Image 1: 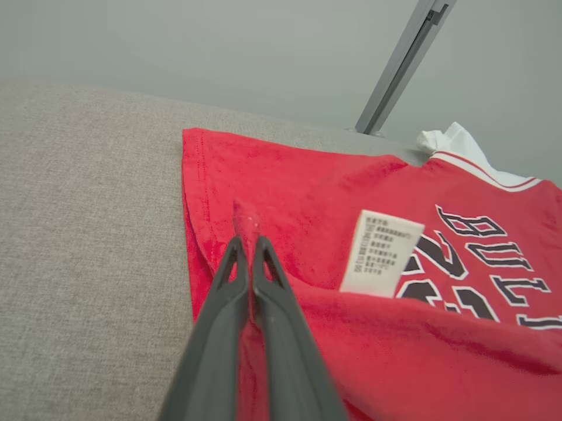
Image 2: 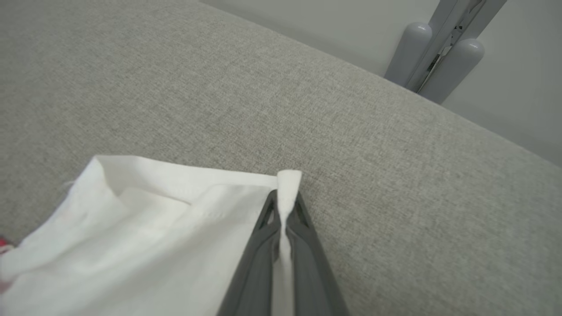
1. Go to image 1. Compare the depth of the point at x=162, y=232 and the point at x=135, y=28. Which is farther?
The point at x=135, y=28.
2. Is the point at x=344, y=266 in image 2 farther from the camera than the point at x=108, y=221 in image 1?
Nope.
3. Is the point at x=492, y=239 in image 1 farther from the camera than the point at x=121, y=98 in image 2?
Yep.
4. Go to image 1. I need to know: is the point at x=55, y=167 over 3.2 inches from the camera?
Yep.
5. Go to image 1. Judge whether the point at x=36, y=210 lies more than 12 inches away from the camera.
Nope.
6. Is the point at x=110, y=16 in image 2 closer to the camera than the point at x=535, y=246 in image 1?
Yep.
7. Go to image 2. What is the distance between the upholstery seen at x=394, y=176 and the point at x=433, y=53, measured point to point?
Around 12.5 inches.
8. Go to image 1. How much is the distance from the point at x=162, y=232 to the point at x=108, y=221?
Around 1.4 inches.
